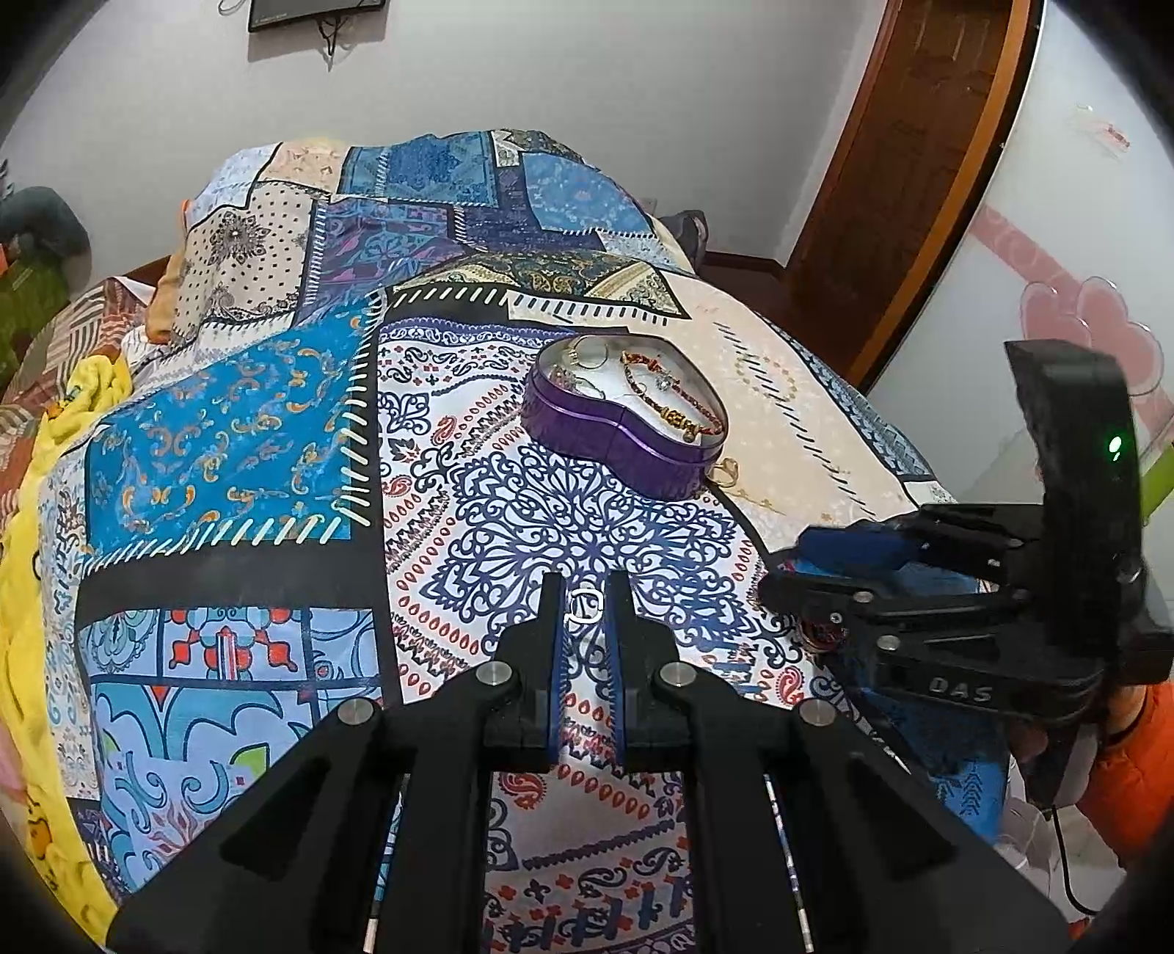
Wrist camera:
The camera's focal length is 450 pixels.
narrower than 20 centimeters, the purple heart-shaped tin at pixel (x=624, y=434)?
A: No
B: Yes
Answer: B
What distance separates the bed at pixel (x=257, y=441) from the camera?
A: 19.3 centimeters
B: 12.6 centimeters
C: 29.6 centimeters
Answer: A
